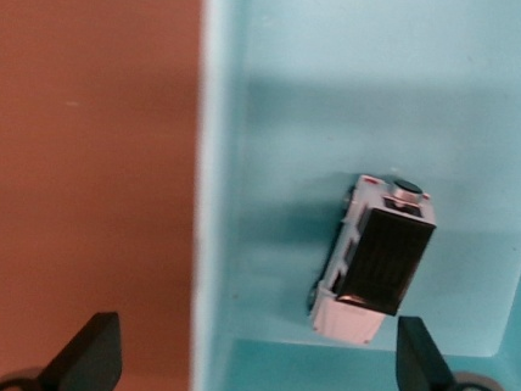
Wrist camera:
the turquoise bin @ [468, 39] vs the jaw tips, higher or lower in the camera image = higher
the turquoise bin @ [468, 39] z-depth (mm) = 306
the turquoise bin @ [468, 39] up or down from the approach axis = up
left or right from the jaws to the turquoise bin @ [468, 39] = right
